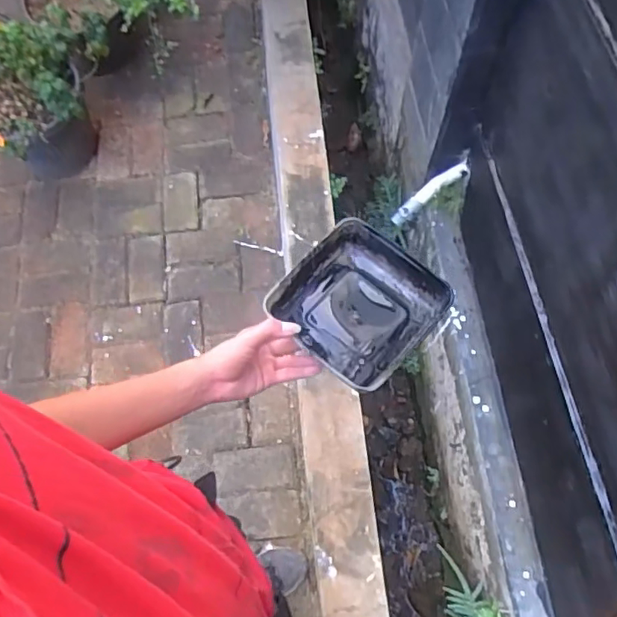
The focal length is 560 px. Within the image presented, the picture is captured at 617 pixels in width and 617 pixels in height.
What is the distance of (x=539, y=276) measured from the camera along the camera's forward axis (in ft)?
3.566

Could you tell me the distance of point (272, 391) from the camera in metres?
1.440

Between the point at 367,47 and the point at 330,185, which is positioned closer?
the point at 330,185

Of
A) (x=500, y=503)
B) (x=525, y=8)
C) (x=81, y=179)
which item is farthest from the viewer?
(x=81, y=179)

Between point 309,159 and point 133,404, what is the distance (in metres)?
1.090

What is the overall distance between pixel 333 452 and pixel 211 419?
38.9 cm

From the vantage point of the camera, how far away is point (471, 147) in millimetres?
1332

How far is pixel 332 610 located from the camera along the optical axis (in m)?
1.128

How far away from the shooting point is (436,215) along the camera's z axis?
1538mm

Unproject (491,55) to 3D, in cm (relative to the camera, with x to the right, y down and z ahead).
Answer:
(35.4, -49.1, 109.4)

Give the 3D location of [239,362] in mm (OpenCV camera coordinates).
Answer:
(-74, 58, 601)

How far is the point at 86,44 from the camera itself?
1417mm

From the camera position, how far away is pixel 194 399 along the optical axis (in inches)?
23.44

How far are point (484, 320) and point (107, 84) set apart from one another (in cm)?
141.6

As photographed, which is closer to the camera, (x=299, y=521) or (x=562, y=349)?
(x=562, y=349)

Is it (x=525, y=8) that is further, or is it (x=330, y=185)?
(x=330, y=185)

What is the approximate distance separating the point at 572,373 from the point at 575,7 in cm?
59.4

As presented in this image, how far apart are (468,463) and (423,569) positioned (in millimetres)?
520

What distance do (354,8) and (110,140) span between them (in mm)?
1144

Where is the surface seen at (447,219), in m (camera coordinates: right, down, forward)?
(0.379, -0.241, 1.533)

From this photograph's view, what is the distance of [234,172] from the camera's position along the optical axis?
173.0cm

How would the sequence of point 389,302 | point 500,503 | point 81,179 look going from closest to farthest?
1. point 389,302
2. point 500,503
3. point 81,179

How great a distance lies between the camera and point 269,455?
1.405 m
